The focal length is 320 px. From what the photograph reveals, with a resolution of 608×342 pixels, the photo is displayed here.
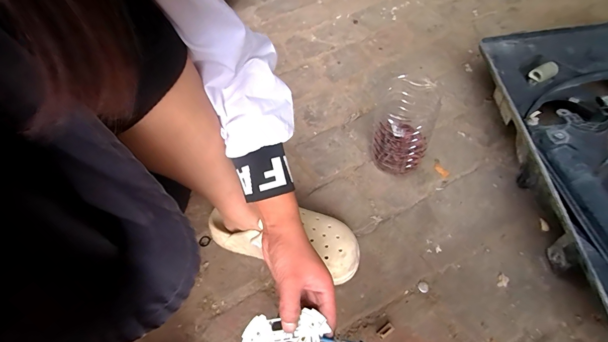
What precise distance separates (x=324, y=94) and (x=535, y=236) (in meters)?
0.500

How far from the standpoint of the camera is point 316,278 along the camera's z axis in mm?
346

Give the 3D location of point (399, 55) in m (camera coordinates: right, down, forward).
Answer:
(0.246, -0.298, 0.832)

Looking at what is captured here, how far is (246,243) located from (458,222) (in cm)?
35.1

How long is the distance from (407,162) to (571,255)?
256 millimetres

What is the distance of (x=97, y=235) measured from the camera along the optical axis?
334 millimetres

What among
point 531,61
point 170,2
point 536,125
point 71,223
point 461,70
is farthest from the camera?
point 461,70

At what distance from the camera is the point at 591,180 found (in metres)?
0.453

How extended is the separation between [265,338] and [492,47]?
27.92 inches

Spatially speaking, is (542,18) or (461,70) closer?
(461,70)

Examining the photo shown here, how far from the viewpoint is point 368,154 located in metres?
0.645

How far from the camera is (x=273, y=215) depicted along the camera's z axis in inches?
14.30

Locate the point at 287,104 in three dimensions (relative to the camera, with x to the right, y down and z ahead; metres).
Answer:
(-0.019, -0.078, 0.376)

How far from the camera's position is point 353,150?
0.644 meters

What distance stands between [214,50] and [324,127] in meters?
0.445

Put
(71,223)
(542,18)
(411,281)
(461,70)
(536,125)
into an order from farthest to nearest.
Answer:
(542,18)
(461,70)
(536,125)
(411,281)
(71,223)

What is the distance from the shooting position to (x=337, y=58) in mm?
843

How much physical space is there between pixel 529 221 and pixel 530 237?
0.031 metres

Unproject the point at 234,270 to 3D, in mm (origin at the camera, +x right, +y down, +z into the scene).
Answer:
(-113, 163, 527)

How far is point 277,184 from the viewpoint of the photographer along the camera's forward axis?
363 mm

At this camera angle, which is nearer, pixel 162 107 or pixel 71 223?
pixel 162 107

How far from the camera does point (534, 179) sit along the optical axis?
50.6cm

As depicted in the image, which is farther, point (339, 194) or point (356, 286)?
point (339, 194)
